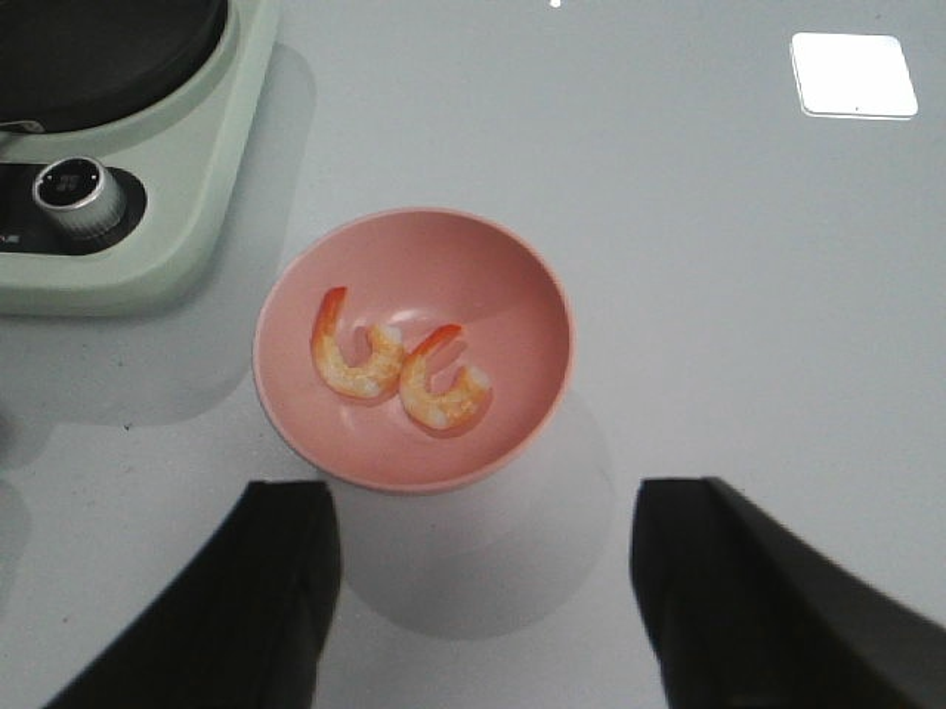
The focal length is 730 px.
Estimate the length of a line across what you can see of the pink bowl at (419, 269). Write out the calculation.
True span ~ 13.1 cm
Edge pixels: (254, 350), (571, 350)
Span in pixels = 571 - 254 = 317 px
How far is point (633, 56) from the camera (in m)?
0.468
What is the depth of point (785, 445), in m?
0.341
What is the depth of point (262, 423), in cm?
35.4
